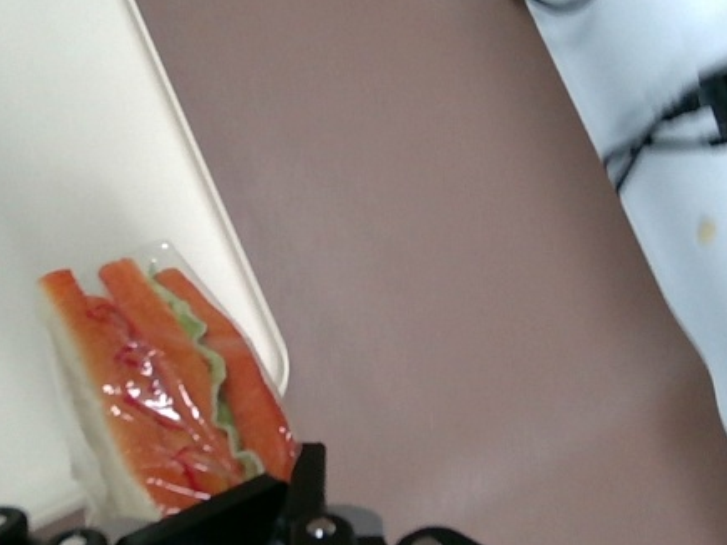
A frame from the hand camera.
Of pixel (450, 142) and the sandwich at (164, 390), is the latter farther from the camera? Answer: no
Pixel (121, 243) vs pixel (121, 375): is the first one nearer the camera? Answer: no
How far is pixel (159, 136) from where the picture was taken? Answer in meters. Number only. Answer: 0.386
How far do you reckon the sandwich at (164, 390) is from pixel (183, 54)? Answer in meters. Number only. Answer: 0.277
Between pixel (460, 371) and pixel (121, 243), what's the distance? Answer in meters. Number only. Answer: 0.238
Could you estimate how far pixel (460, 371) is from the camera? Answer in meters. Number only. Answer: 0.447
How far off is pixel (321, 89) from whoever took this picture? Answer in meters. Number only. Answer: 0.413
